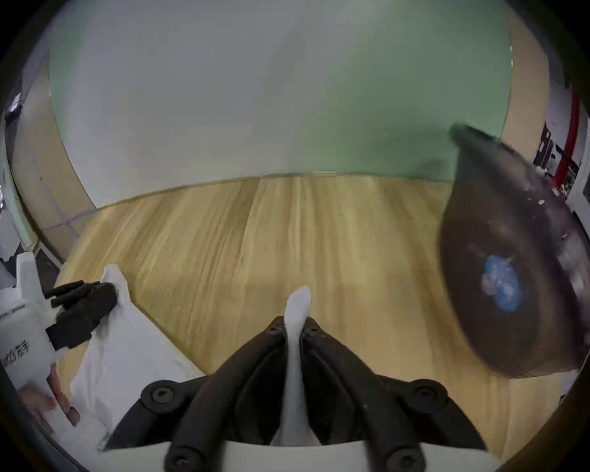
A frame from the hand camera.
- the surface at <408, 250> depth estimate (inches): 8
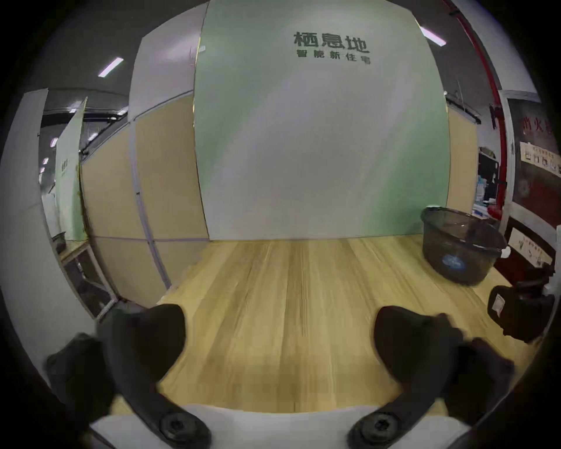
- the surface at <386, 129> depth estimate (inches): 19
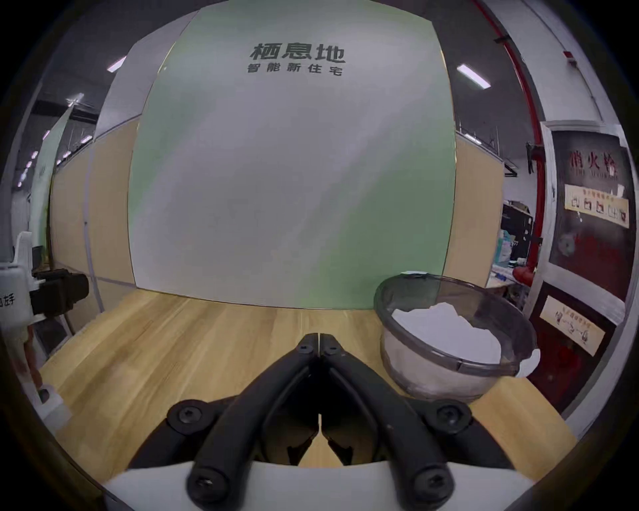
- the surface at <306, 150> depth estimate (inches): 18
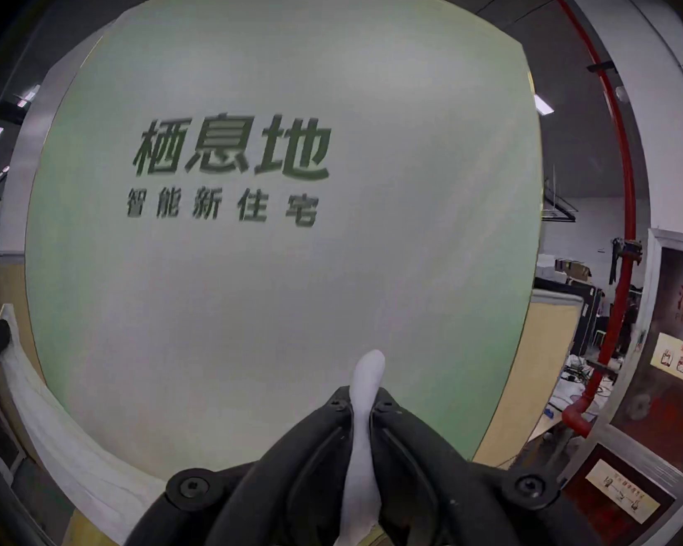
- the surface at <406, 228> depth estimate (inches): 13
